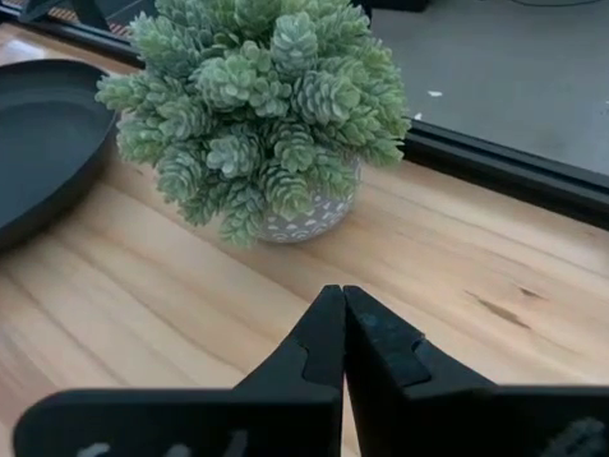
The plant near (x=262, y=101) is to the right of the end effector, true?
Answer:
no
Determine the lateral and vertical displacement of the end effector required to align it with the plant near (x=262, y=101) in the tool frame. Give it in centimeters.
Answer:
To line the gripper up with the plant near (x=262, y=101) in its own frame, it should move 3 cm to the left and 5 cm up.
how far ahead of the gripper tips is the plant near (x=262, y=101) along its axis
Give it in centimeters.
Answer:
The approach-axis offset between the TCP and the plant near (x=262, y=101) is 8 cm.
